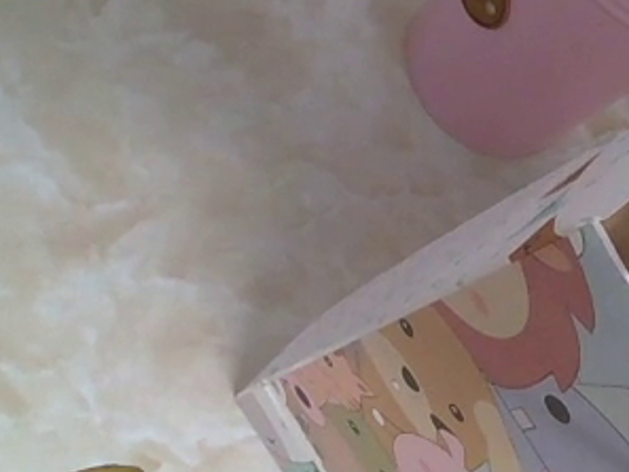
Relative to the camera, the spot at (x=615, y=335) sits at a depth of 0.126 m.
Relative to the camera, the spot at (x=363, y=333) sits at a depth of 0.213 m.
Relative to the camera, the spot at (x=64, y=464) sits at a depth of 0.338 m.
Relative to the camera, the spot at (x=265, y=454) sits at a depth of 0.361 m.
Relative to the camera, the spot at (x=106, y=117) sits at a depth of 0.380 m.
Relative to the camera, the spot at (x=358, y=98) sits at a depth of 0.422 m.
